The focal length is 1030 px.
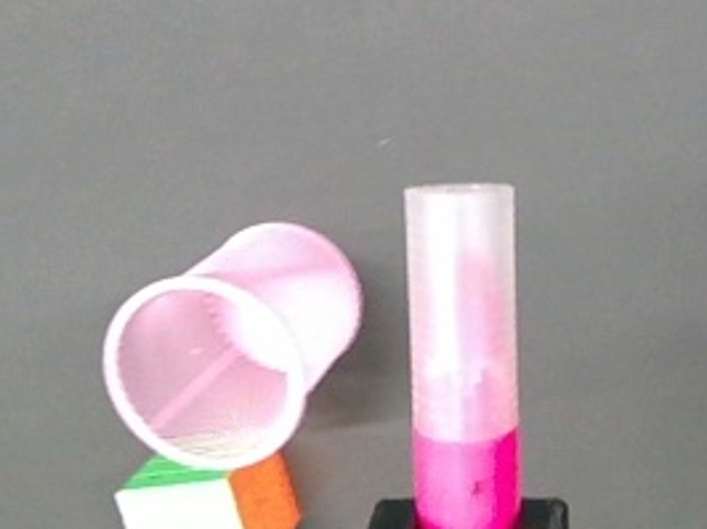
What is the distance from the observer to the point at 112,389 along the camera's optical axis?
46.6cm

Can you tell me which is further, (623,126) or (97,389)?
(97,389)

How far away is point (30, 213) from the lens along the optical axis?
0.573 m

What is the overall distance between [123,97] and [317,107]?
0.100 metres

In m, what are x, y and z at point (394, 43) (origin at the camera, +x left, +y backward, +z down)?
(-0.020, -0.485, -0.104)

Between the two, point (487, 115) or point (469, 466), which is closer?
point (469, 466)

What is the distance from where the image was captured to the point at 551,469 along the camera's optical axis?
53.1 cm

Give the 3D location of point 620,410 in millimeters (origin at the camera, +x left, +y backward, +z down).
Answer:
(-135, -509, 74)

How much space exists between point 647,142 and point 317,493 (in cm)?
26.3

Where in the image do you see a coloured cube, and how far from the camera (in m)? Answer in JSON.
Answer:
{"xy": [211, 522], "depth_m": 0.507}

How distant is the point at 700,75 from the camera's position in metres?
0.445

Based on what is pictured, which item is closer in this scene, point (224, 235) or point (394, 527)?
point (394, 527)

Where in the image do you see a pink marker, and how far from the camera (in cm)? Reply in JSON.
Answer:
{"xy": [463, 362], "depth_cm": 14.3}

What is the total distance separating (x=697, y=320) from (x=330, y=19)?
22.7 centimetres

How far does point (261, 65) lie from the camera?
0.508m

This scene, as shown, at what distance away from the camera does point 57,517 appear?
2.082 feet

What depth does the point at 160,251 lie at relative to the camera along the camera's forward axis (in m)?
0.558

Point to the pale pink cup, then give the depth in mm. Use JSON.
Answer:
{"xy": [227, 341], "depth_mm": 520}

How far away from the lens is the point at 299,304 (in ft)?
1.581

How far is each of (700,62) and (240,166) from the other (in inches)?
9.06
